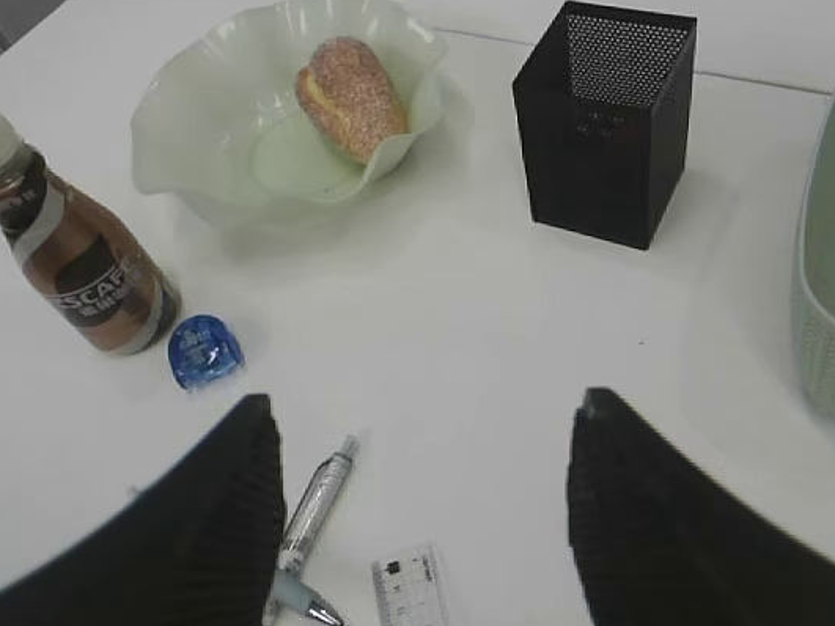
1. With a dark bar growing down from the image's top, would the bread at column 351, row 96 stay uncovered longer than the pen at column 305, row 510?
No.
2. Trimming the image upward from its lower edge, which of the bread at column 351, row 96 or the pen at column 305, row 510 is the first to be trimmed off?
The pen.
